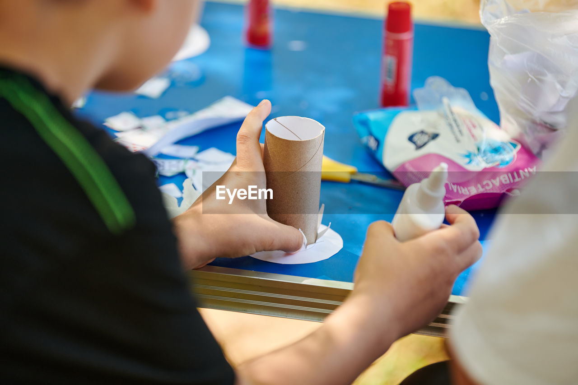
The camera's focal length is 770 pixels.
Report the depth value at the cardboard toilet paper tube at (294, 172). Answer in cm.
Around 56.5 cm.
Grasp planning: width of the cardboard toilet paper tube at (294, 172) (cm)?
Around 4.1 cm.
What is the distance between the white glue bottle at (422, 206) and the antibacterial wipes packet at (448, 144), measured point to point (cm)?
Around 17.7 cm.
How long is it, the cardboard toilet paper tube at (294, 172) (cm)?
Around 9.6 cm.
